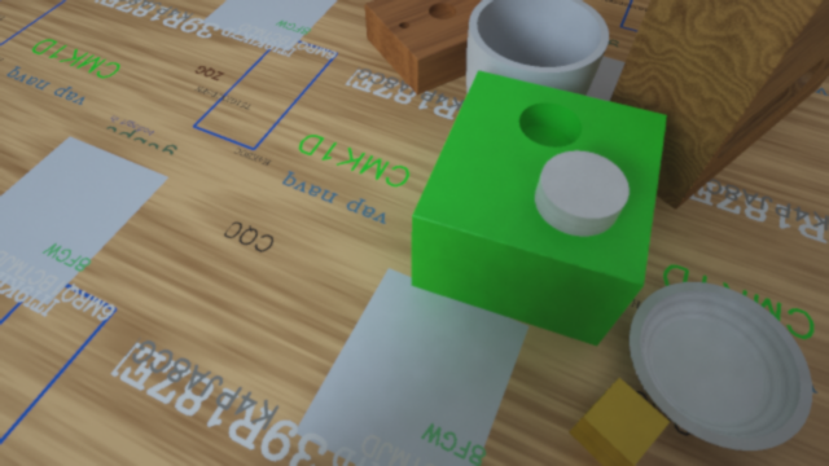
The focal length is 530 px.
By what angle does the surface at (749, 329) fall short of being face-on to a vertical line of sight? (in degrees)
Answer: 46 degrees
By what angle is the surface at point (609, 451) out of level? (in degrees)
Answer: 89 degrees
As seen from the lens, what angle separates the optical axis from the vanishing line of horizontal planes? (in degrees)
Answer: 56 degrees
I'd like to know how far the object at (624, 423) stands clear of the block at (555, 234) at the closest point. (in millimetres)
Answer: 23 mm
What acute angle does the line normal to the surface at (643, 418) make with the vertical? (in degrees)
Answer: 0 degrees
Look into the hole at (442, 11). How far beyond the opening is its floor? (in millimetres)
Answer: 5 mm
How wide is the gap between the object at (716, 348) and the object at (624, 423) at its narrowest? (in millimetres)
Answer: 6 mm
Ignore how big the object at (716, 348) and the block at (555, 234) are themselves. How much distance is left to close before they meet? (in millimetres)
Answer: 10 mm
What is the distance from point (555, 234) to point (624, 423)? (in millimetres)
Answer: 79 mm
